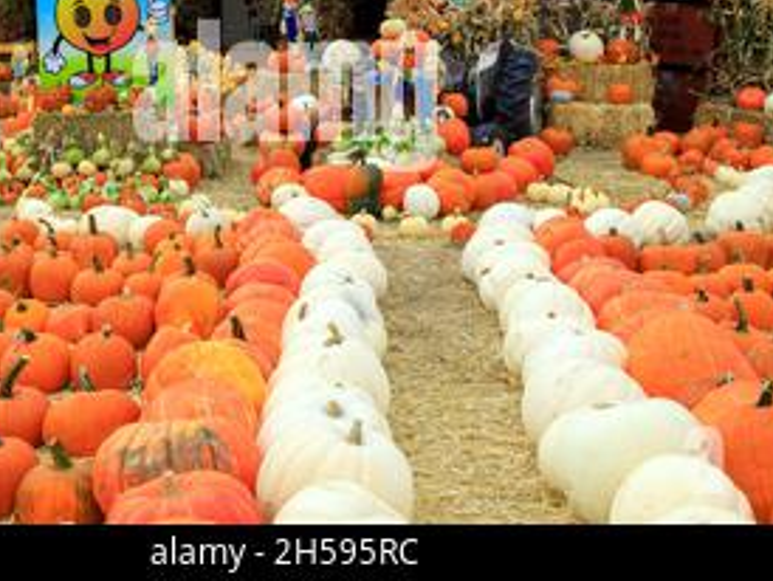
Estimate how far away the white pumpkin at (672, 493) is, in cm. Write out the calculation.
Endpoints: (608, 513), (752, 511)
True size ≈ 38.2 cm
Size in the image = sqrt((752 - 608)^2 + (513 - 511)^2) = 144 px
Focal length ≈ 1370 px
Depth = focal length * true size / size in the image = 1370 * 38.2 / 144 = 363.4 cm
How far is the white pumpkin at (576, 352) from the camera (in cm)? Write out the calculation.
Endpoints: (521, 364), (624, 349)
True size ≈ 38.9 cm
Size in the image = sqrt((624 - 521)^2 + (364 - 349)^2) = 104 px
Depth = focal length * true size / size in the image = 1370 * 38.9 / 104 = 512.4 cm
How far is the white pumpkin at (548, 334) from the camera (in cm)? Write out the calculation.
Endpoints: (514, 375), (592, 324)
True size ≈ 37.8 cm
Size in the image = sqrt((592 - 514)^2 + (375 - 324)^2) = 93 px
Depth = focal length * true size / size in the image = 1370 * 37.8 / 93 = 556.8 cm
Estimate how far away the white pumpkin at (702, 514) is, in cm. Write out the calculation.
Endpoints: (649, 522), (755, 522)
True size ≈ 26.1 cm
Size in the image = 755 - 649 = 106 px
Depth = focal length * true size / size in the image = 1370 * 26.1 / 106 = 337.3 cm
